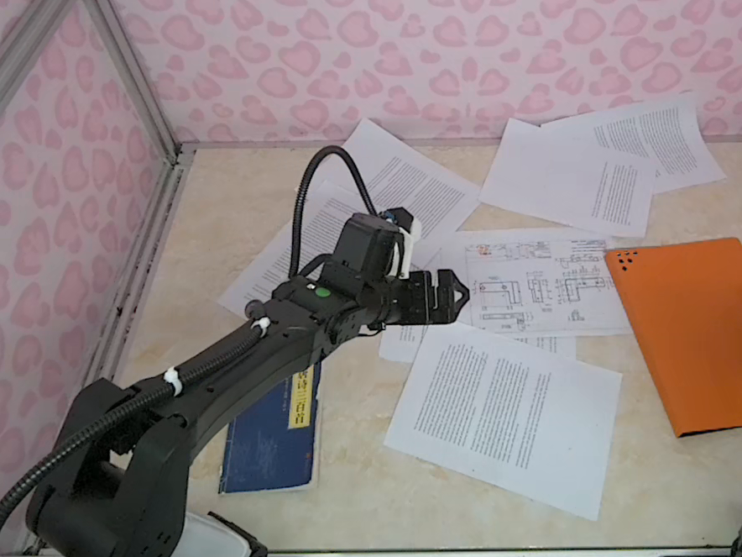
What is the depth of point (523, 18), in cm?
106.6
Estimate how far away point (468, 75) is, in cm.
115.3
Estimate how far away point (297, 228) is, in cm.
67.8
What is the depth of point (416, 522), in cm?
80.6
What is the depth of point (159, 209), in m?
1.18
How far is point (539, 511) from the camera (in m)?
0.81
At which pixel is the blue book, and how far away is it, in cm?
(272, 448), 85.4 cm
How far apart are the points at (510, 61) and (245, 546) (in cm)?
83.8
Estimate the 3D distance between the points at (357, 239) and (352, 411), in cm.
33.7
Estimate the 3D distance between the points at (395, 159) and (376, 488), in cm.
59.3
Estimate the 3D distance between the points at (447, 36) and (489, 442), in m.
0.66
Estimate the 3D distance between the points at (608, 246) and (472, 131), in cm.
35.9
